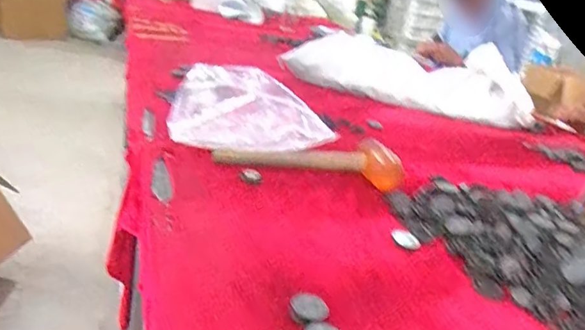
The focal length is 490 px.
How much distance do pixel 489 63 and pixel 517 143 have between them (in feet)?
1.41

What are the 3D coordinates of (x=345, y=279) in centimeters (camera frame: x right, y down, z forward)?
(6.1, 13.1, 56.4)

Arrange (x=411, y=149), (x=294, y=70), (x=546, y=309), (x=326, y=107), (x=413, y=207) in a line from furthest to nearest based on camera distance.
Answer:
(x=294, y=70) → (x=326, y=107) → (x=411, y=149) → (x=413, y=207) → (x=546, y=309)

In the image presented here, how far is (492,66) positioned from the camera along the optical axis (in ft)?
4.92

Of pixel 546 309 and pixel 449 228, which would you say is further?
pixel 449 228

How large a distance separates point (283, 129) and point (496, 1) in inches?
72.44

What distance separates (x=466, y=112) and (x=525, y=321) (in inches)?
37.54

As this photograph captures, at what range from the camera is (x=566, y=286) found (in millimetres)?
574

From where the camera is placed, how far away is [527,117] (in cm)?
135.5

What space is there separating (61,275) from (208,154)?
121.2 cm

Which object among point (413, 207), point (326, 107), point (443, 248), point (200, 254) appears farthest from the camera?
point (326, 107)

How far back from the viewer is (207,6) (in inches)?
91.46

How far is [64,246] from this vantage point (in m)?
1.67

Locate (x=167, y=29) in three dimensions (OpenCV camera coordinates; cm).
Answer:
(-45.1, -48.6, 177.3)

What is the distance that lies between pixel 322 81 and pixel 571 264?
90.0 centimetres

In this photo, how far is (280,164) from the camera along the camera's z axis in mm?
764

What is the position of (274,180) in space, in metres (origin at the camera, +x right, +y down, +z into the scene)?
(-0.027, 0.024, 0.765)

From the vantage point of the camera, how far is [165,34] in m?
1.77

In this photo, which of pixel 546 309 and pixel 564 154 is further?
pixel 564 154

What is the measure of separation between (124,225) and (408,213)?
1.447 feet

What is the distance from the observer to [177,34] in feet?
5.91

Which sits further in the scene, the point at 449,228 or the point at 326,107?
the point at 326,107

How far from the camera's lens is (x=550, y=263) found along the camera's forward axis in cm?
61.0
